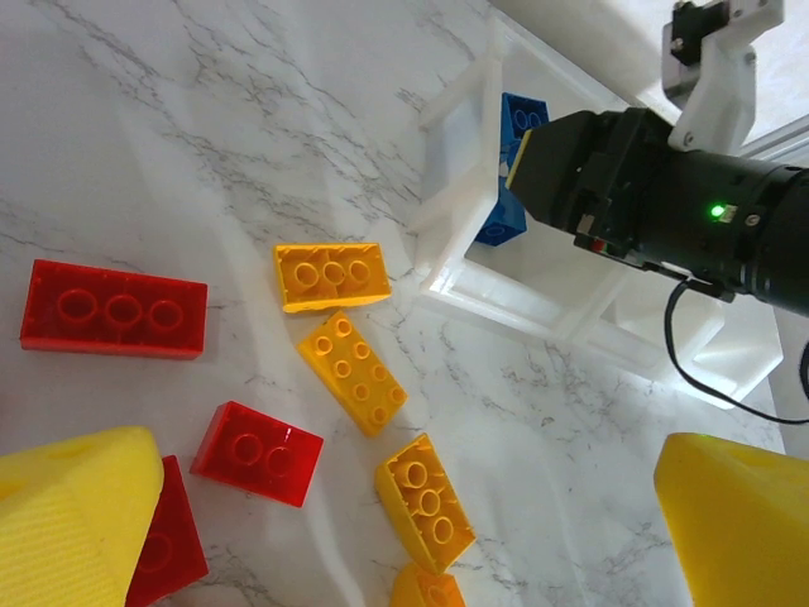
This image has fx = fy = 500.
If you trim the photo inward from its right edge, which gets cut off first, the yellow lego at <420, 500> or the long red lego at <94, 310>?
The yellow lego
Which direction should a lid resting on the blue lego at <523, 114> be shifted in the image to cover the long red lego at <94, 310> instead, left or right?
Left
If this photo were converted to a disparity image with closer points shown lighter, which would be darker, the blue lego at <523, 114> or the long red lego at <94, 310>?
The blue lego
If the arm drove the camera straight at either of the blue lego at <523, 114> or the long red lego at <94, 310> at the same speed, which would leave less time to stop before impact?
The long red lego
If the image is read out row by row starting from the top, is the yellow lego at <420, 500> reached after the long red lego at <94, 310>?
Yes
